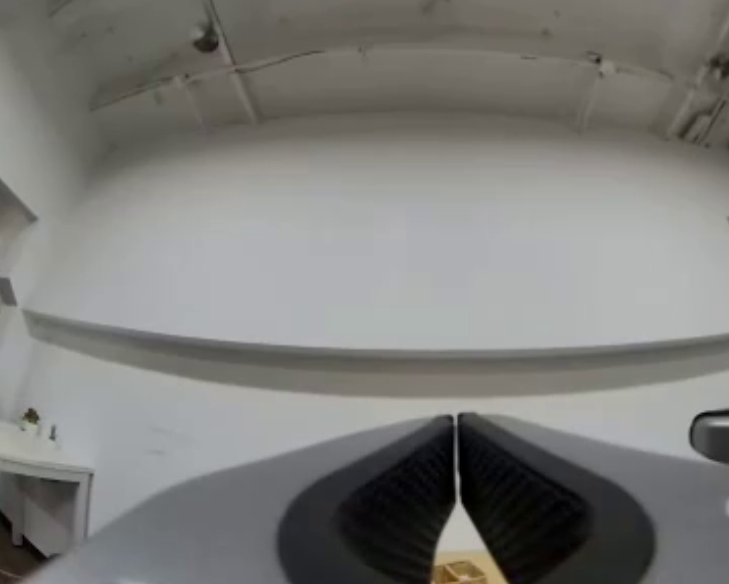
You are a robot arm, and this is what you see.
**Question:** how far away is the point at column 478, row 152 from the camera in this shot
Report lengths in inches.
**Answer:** 60.8 in

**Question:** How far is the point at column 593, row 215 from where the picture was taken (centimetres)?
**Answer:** 120.0 cm

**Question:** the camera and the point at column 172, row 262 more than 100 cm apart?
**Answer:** yes

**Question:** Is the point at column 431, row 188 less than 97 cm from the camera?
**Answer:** no

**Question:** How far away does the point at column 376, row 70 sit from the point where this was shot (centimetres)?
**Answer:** 163.6 cm

